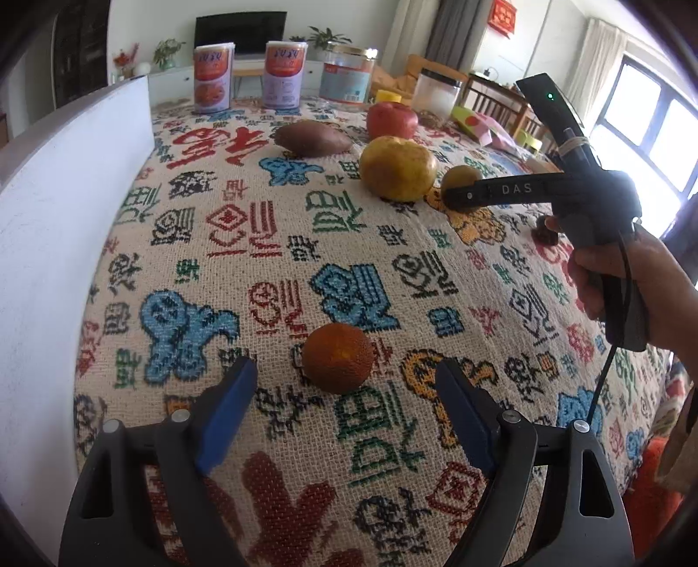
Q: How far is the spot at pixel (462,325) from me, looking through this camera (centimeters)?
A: Approximately 15.5cm.
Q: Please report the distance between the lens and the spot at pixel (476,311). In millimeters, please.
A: Approximately 165mm.
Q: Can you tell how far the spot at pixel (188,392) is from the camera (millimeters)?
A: Approximately 103mm.
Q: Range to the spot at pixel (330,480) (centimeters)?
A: Approximately 9.3cm.
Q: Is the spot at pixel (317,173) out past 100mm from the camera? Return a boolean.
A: True
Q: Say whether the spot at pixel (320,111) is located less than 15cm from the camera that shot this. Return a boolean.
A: False
